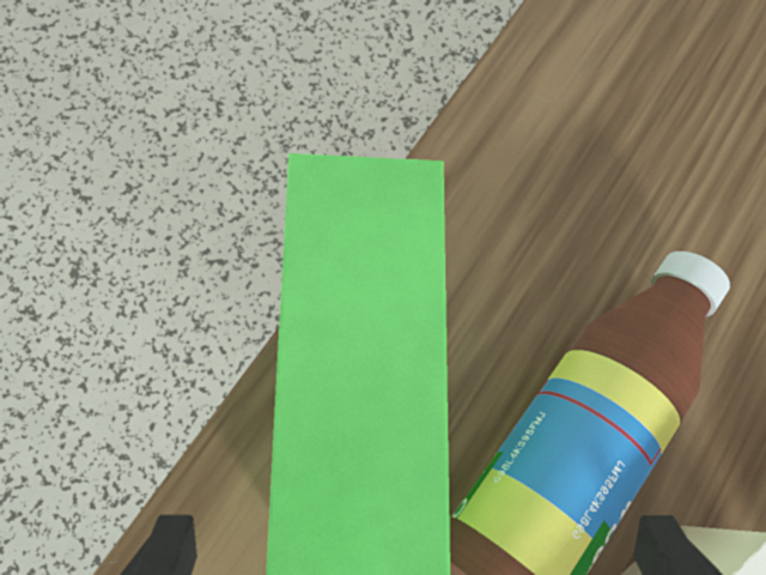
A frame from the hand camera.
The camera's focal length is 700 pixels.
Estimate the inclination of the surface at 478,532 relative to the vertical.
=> Roughly 44°.
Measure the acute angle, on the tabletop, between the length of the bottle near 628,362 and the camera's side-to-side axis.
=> Roughly 52°.
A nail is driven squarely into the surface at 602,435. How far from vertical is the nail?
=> Roughly 6°.
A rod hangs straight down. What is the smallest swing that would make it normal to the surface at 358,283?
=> Roughly 0°.
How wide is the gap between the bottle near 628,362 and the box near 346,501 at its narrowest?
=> Roughly 0.014 m.
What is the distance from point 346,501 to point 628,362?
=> Roughly 0.157 m.
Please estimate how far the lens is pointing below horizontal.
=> Roughly 73°.
